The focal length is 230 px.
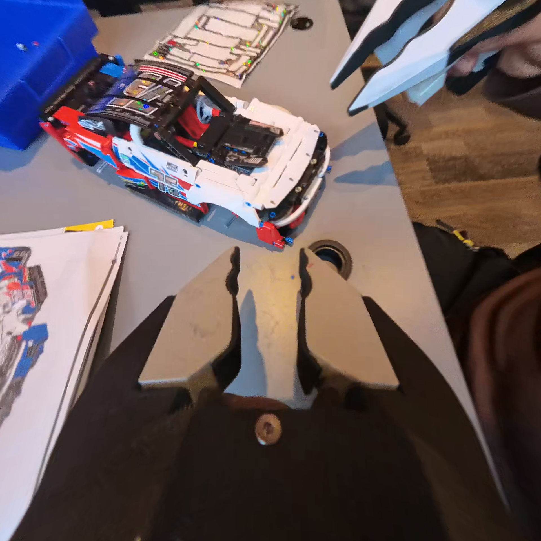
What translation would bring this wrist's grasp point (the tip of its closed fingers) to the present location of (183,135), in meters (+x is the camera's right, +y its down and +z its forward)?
(-0.085, -0.117, 0.069)

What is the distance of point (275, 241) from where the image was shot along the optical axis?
21.0 cm

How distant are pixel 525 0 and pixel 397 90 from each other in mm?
67

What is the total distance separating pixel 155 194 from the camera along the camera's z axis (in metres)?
0.242

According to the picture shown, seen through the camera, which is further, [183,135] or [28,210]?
[28,210]

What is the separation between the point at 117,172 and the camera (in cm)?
23.1

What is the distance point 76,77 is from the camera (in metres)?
0.246

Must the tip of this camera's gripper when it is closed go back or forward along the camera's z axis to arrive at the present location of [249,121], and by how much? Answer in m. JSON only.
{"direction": "forward", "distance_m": 0.056}

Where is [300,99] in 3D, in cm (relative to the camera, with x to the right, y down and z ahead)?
(3.8, -21.7, 28.8)

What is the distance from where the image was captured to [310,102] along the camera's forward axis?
0.935 ft

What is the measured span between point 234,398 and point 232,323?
5.14 inches

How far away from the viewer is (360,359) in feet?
0.225

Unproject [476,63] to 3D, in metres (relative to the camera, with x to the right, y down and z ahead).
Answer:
(0.183, -0.183, 0.201)

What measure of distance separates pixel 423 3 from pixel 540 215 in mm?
1311

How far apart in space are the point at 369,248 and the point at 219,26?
0.405 m

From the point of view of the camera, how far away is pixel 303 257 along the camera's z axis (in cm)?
12.2

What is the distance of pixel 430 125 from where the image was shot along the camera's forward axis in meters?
1.137

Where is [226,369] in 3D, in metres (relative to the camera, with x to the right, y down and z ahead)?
(-0.014, 0.031, 0.072)

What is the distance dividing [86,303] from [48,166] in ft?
0.648

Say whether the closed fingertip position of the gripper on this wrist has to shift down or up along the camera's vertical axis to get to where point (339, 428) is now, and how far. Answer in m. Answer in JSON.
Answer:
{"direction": "down", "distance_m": 0.050}

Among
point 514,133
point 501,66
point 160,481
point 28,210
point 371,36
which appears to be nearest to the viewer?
point 160,481

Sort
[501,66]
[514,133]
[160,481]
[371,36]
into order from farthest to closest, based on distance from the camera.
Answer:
1. [514,133]
2. [501,66]
3. [371,36]
4. [160,481]

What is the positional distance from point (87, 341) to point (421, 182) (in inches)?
50.54

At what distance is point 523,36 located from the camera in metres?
0.166

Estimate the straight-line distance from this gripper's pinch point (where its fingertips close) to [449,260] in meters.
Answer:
0.281

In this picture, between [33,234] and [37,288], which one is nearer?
[37,288]

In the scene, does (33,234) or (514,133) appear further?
(514,133)
